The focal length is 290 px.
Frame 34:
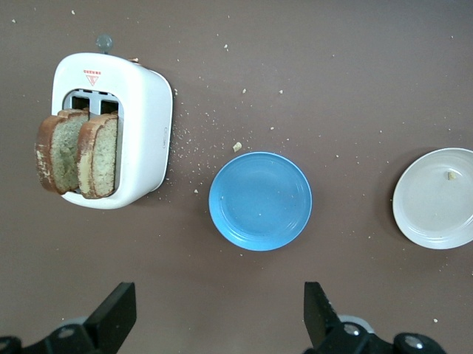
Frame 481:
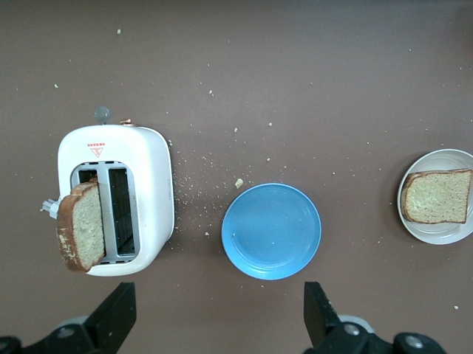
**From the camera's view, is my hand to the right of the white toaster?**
Yes.

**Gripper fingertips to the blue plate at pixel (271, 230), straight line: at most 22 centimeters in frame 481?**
No.

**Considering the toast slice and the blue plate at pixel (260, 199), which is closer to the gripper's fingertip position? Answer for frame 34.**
The toast slice.

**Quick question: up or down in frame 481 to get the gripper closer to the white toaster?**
Up.

